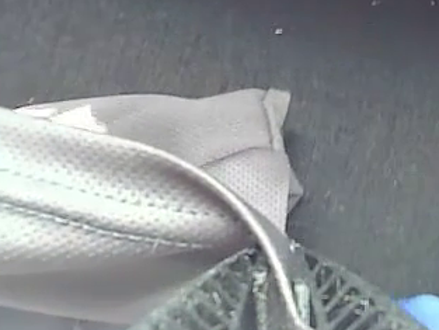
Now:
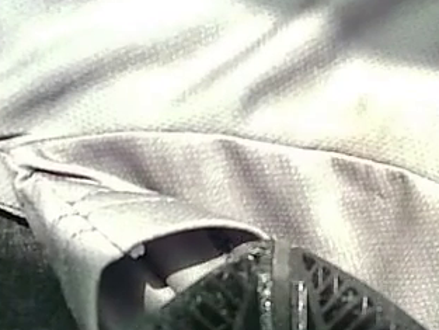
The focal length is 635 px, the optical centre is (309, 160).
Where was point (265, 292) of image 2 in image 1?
moved
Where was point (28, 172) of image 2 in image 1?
out of view
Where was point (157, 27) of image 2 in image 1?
out of view
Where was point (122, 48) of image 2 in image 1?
out of view
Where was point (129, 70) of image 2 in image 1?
out of view
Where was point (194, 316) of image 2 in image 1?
on the gripper
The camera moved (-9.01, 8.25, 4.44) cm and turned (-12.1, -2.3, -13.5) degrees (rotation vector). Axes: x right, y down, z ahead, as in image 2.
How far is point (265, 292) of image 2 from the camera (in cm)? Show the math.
In image 1: it moved, so can't triangulate
Depth by eye ≈ 12.1 cm
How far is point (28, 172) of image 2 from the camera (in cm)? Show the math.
In image 1: out of view, so can't triangulate
Depth by eye ≈ 16.0 cm
